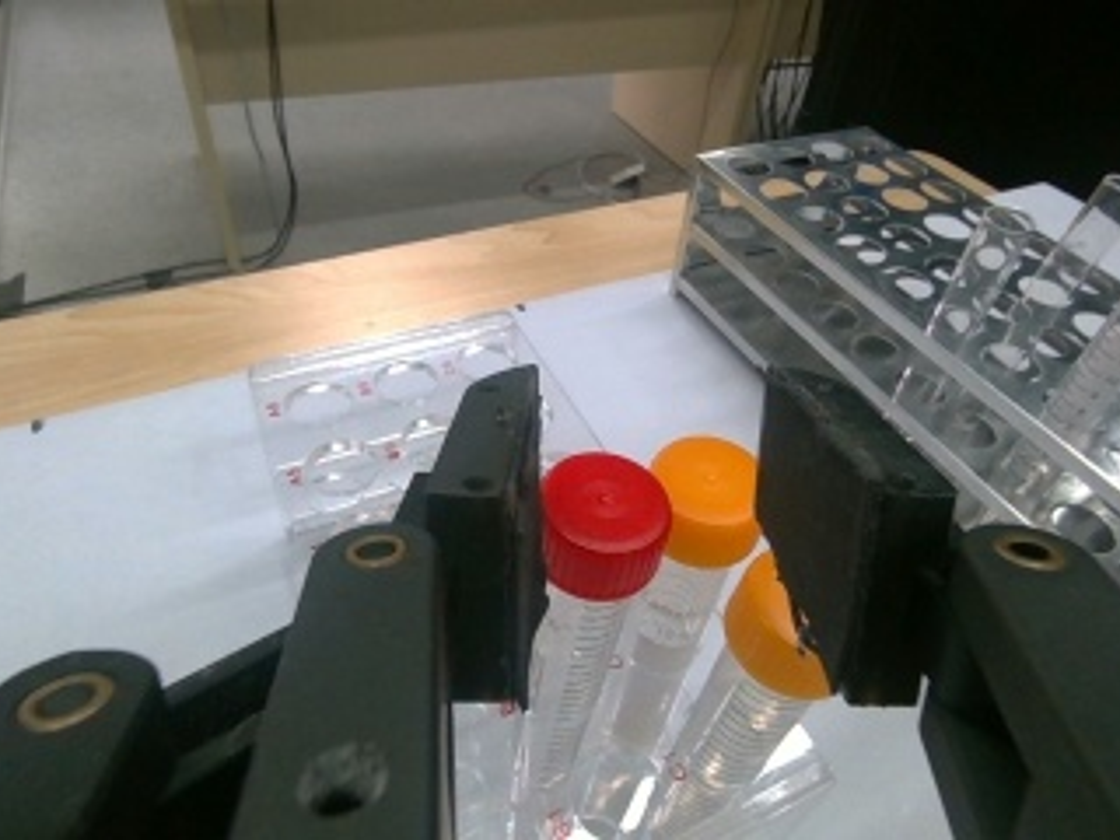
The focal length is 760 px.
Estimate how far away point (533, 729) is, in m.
0.144
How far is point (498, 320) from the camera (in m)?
0.233
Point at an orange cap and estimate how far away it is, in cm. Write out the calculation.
Location: (705, 467)
Endpoints: (702, 438), (708, 563)
Size in the image = √((708 − 702)² + (563 − 438)²) = 125 px
Actual size ≈ 2.1 cm
Depth = focal length × actual size ÷ size in the image = 760 × 2.1 ÷ 125 = 12.8 cm
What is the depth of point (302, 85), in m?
1.324
